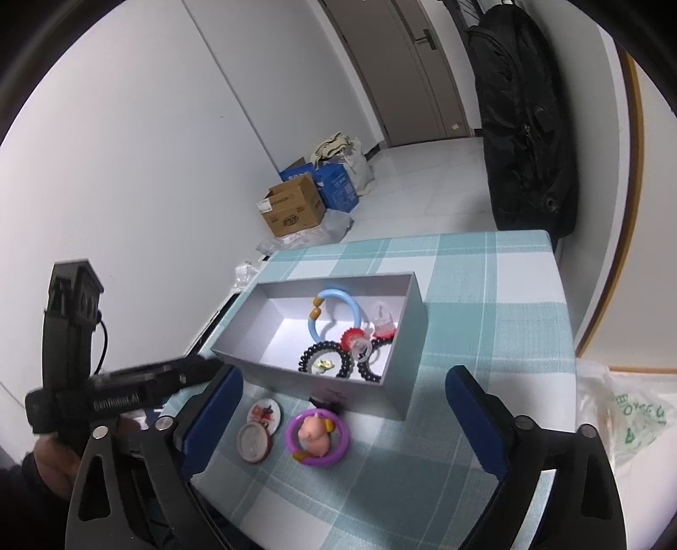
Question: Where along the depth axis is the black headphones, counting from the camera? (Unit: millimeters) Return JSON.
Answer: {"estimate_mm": null}

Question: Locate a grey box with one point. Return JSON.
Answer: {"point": [408, 339]}

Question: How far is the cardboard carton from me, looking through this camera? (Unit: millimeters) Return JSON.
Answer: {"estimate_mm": 1168}

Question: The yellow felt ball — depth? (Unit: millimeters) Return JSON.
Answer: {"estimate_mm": null}

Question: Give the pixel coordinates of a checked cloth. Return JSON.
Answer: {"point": [499, 322]}

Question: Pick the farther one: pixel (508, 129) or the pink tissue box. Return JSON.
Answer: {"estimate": null}

